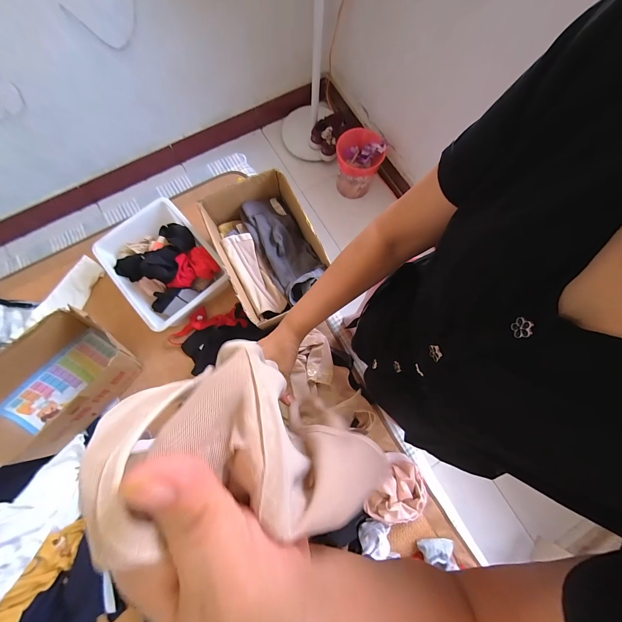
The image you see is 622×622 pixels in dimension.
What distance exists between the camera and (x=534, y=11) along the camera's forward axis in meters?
0.764

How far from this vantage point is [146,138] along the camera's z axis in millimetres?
1431

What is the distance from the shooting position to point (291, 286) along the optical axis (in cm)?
73.2

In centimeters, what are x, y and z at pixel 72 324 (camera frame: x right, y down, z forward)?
(-63.9, 3.6, 73.4)

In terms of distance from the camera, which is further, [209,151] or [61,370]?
[209,151]

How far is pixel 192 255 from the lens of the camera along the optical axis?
2.708 ft

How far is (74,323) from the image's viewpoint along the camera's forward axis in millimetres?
740

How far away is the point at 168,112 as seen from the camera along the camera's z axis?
4.788ft

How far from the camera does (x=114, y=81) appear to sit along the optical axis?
1.175 meters

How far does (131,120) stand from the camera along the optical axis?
1339 millimetres

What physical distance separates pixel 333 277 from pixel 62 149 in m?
1.551

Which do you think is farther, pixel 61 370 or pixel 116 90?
pixel 116 90

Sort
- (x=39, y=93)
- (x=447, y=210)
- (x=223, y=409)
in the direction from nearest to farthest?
(x=223, y=409) < (x=447, y=210) < (x=39, y=93)

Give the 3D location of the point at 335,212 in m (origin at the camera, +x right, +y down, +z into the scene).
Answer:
(0.132, -0.520, 1.451)

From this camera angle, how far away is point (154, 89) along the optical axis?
1327mm

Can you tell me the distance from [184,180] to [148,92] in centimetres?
70.2

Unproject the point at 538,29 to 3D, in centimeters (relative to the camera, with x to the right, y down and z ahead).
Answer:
(66.9, -82.8, 80.4)

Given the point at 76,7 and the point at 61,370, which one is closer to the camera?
the point at 61,370

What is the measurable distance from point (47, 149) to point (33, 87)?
243mm

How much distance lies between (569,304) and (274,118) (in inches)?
68.10

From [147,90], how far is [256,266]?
47.60 inches

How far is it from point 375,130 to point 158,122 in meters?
1.138

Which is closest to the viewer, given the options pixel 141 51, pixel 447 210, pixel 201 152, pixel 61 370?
pixel 447 210
